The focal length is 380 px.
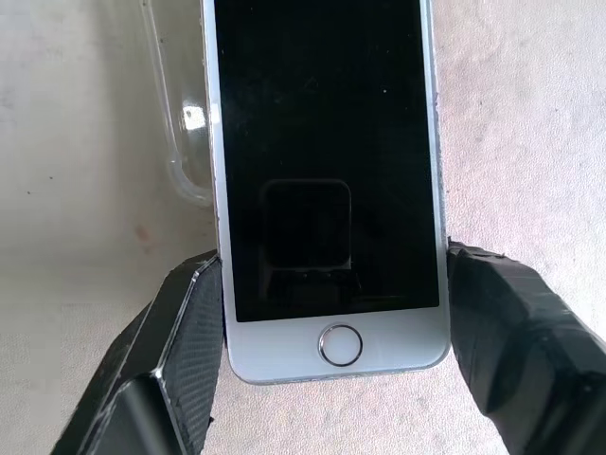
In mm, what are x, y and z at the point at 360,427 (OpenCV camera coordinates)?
(18, 59, 109)

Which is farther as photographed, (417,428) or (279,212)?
(417,428)

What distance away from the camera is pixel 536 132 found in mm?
112

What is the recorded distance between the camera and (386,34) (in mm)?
88

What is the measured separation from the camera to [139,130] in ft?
0.348

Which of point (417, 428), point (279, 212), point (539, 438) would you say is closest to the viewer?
point (539, 438)

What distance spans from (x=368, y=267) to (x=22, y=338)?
0.100 m

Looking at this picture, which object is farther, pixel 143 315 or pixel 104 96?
pixel 104 96

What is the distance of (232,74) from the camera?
0.087m

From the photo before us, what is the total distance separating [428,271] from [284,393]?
55mm

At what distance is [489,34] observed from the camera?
4.36 inches

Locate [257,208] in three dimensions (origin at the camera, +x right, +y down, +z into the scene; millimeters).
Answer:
(-10, -4, 88)

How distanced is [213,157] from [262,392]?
0.222 feet

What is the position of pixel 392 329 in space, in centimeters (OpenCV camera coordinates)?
(2.2, 2.4, 8.9)

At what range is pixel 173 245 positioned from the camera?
0.107 m

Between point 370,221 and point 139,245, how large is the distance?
2.58 inches

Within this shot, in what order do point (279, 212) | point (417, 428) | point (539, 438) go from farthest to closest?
point (417, 428) > point (279, 212) > point (539, 438)

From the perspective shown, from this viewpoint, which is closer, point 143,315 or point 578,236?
point 143,315

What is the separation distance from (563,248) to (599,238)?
12mm

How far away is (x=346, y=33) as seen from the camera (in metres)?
0.088

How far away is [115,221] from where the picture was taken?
10.6 cm

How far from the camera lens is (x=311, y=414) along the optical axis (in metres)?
0.108
